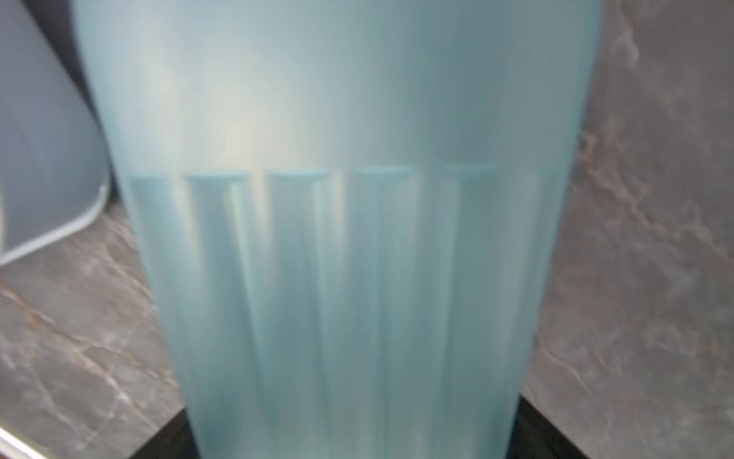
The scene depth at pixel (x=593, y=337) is 8.9 cm.
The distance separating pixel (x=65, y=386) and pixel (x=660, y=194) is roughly 16.4 cm.
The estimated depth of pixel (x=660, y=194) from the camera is 7.5 cm.
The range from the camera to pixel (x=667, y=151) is 7.1 cm.
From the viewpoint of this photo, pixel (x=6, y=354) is 8.3 cm away.
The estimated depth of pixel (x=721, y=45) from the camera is 6.4 cm.
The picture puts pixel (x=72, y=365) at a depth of 8.5 cm.
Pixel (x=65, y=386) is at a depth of 8.8 cm.
